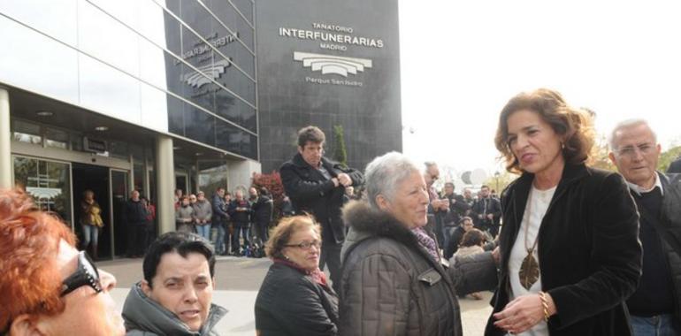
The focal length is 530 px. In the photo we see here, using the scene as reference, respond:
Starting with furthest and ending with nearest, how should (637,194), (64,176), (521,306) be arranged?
(64,176)
(637,194)
(521,306)

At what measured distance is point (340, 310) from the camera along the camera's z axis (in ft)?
7.77

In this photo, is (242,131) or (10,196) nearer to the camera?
(10,196)

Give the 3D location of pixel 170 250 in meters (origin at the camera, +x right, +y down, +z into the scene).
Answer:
(-0.80, 0.39, 2.48)

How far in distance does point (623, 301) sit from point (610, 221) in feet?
1.21

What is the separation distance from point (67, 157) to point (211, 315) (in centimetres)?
1244

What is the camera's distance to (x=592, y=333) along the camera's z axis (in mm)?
2111

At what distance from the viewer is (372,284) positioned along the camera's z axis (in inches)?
89.0

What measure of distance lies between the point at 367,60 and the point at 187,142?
69.2ft

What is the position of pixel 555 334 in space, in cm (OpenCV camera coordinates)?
(87, 67, 212)

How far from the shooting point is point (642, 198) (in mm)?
2865

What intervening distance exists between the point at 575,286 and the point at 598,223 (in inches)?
10.3

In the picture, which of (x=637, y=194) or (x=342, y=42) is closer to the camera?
(x=637, y=194)

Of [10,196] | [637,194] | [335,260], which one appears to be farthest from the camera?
[335,260]

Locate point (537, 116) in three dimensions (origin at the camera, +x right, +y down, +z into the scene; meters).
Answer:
(0.85, -0.22, 2.26)

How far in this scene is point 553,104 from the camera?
7.34 feet

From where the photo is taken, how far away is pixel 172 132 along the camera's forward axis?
15.8m

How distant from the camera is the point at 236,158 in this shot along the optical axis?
83.0 ft

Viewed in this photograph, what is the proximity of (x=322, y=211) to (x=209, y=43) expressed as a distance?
1672 cm

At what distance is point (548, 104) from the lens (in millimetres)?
2242

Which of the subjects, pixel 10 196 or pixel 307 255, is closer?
pixel 10 196

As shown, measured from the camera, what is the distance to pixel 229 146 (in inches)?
904

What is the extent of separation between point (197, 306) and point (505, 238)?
1.44m
